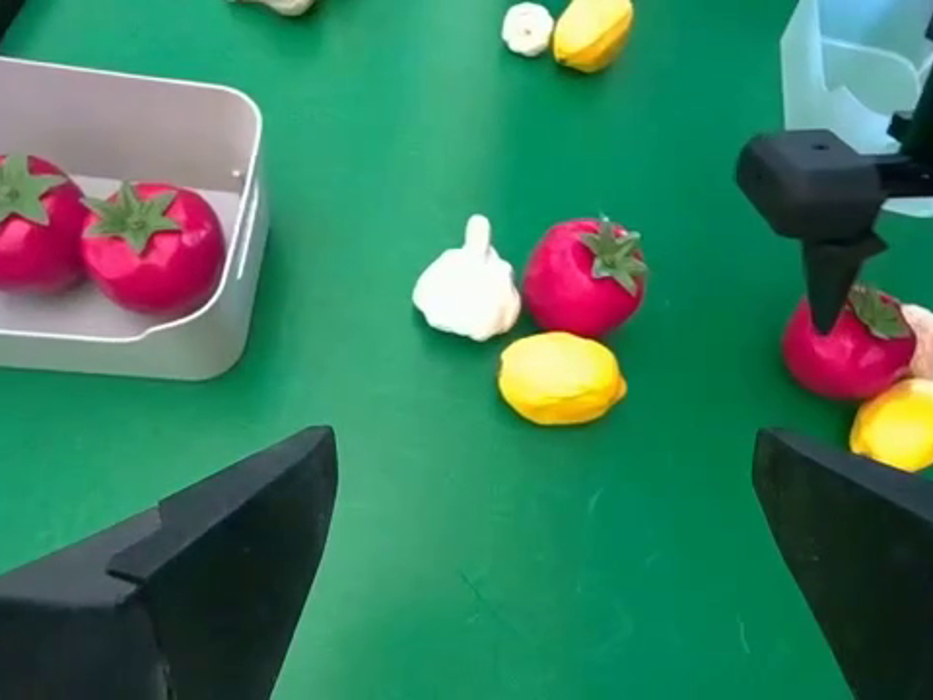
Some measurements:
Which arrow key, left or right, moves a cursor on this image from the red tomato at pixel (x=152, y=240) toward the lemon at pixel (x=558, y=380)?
Right.
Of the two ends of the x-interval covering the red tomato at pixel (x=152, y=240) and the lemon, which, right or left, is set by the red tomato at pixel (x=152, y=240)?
Left.
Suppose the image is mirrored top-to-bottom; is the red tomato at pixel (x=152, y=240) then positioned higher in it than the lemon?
No.
